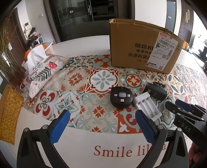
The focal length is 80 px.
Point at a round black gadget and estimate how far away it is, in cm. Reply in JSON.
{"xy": [121, 98], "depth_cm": 17.0}
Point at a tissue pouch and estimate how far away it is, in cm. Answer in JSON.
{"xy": [42, 72], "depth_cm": 22.9}
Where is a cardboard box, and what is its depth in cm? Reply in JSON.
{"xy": [140, 43], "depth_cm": 17.2}
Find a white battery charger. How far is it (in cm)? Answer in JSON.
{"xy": [147, 106], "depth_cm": 16.9}
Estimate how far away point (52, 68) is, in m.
0.256
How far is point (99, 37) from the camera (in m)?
0.480
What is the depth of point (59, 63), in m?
0.276
